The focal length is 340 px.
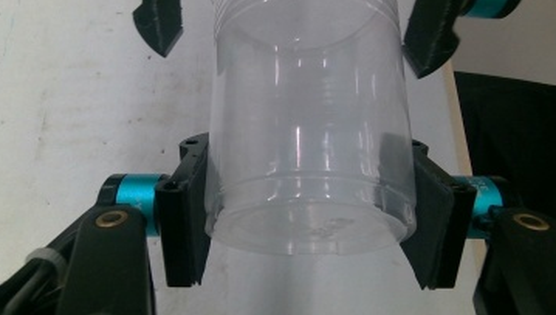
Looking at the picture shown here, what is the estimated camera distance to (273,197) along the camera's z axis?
77 millimetres

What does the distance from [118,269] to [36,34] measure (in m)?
0.249

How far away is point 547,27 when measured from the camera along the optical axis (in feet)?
3.006

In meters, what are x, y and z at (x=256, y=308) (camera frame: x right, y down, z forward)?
(-0.012, 0.082, 0.183)

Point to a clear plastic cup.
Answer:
(310, 148)

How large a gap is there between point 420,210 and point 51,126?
0.222m

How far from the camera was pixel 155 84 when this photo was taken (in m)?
0.221

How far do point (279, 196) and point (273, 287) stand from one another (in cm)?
12.7

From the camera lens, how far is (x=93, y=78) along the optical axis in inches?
8.71

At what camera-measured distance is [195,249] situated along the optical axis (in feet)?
0.276

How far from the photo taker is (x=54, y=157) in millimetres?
205

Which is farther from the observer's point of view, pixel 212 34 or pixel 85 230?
pixel 212 34

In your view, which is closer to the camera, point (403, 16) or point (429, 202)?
point (429, 202)

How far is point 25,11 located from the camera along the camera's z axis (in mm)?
236

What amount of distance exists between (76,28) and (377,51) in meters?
0.231

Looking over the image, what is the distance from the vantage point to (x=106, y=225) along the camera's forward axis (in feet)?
0.220

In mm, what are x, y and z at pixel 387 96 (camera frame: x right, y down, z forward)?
(28, -16, 87)

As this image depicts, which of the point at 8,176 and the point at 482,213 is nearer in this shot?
the point at 482,213
